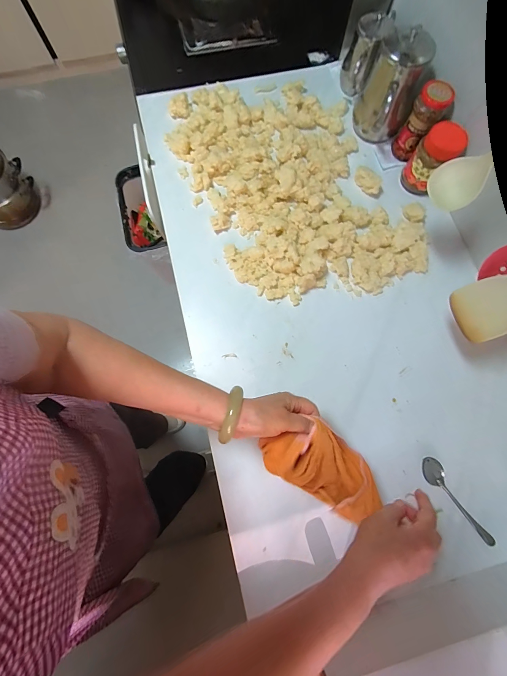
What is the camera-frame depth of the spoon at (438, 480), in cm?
48.9
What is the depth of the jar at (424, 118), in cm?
60.5
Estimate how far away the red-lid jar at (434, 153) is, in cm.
59.5
